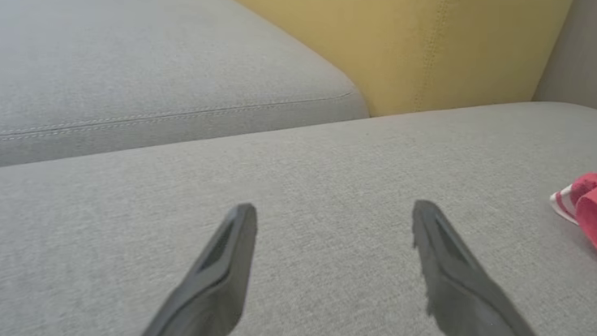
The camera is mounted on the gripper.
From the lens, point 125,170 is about 0.302 m away.
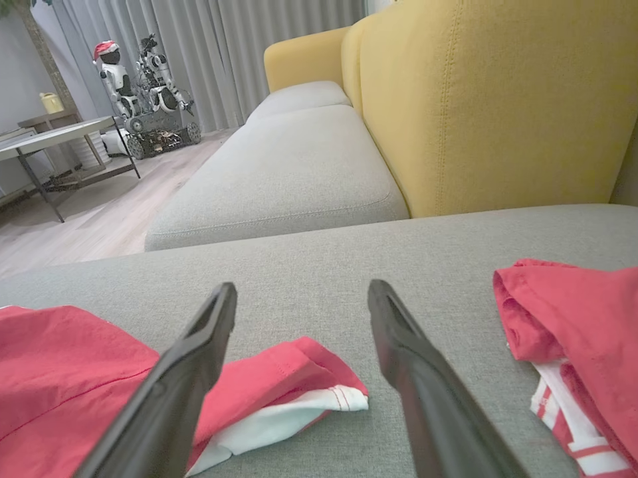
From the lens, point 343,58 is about 2.306 m away.
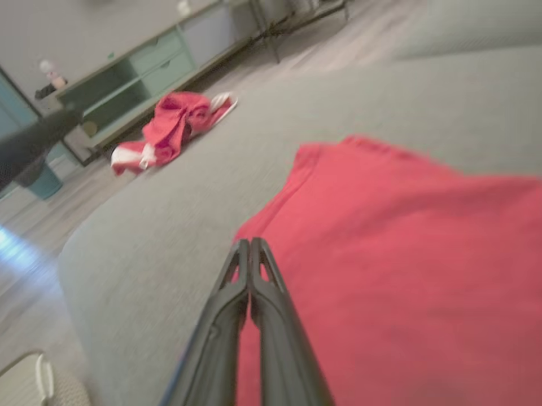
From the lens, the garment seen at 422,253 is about 0.110 m away.
